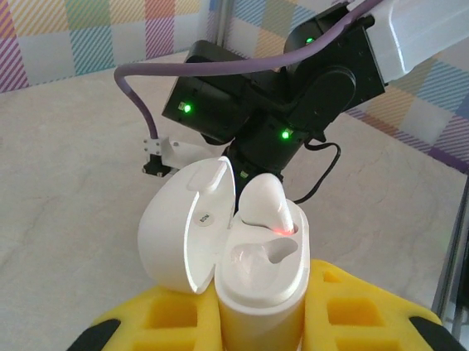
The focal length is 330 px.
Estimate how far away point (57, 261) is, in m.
0.338
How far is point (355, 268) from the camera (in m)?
0.415
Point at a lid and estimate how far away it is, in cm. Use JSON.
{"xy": [185, 223], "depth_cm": 6.3}
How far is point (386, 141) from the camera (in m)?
0.693
